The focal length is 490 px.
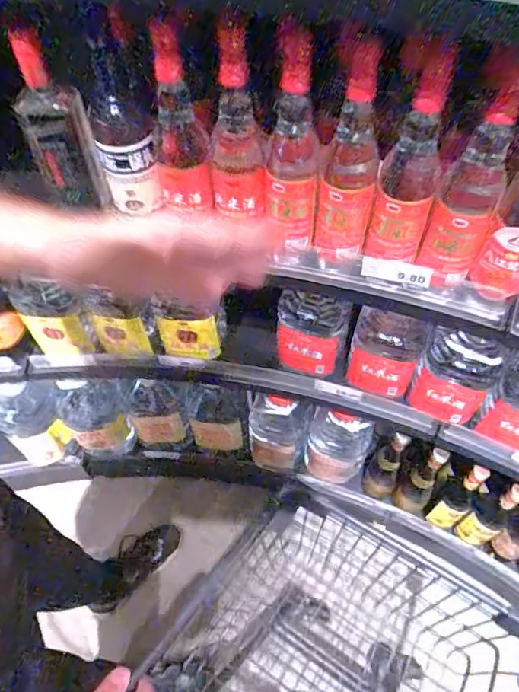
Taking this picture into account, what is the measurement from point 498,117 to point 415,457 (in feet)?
2.175

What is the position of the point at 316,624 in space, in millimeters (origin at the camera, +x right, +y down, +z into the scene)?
(131, 645, 1106)

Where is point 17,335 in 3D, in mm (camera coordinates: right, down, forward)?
(-450, -18, 917)

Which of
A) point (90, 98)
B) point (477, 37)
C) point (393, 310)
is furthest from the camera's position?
point (393, 310)

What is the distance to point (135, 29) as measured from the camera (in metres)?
0.511

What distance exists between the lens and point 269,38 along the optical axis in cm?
49.6

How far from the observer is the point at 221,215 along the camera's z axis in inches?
26.44

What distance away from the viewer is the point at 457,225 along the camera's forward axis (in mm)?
561

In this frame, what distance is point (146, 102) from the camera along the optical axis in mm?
589

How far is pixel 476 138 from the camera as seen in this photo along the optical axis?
0.522 meters

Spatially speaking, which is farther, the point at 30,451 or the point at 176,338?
the point at 30,451

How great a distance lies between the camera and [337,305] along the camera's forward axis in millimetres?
738

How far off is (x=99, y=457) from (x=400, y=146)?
3.352 feet

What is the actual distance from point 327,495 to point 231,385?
42.0 cm

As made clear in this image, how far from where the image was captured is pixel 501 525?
97.2cm

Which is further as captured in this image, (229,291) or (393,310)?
(229,291)

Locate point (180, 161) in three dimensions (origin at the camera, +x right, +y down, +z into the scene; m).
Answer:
(-0.099, -0.231, 0.627)

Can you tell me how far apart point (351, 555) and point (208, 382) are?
56.5cm

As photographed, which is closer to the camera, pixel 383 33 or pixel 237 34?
pixel 383 33

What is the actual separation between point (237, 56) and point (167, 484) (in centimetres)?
103.7

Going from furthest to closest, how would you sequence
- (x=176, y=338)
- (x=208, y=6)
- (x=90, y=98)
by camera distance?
1. (x=176, y=338)
2. (x=90, y=98)
3. (x=208, y=6)

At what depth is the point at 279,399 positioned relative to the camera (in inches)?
39.12

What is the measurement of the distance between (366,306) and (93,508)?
0.959 m
